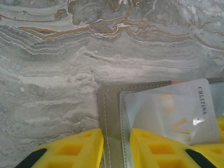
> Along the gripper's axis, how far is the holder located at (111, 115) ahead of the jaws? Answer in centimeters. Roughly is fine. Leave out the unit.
1
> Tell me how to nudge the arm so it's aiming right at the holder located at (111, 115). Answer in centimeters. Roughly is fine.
left by 0, up by 1
